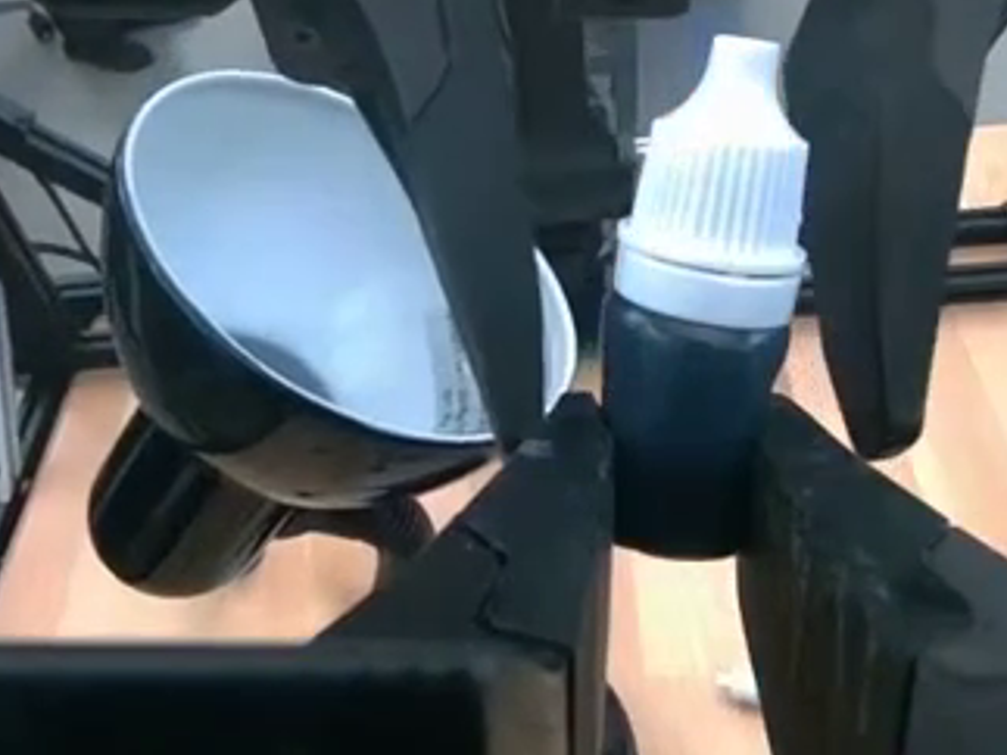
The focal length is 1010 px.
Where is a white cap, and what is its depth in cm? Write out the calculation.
Location: (712, 257)
Endpoints: (701, 323), (741, 39)
Span in the image = √((741 − 701)² + (323 − 39)²) = 287 px
Actual span ≈ 2.8 cm
Depth = focal length × actual span / span in the image = 1010 × 2.8 / 287 = 9.9 cm
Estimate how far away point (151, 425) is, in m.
0.285
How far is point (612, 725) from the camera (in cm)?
48.2
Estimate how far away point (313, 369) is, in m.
0.302
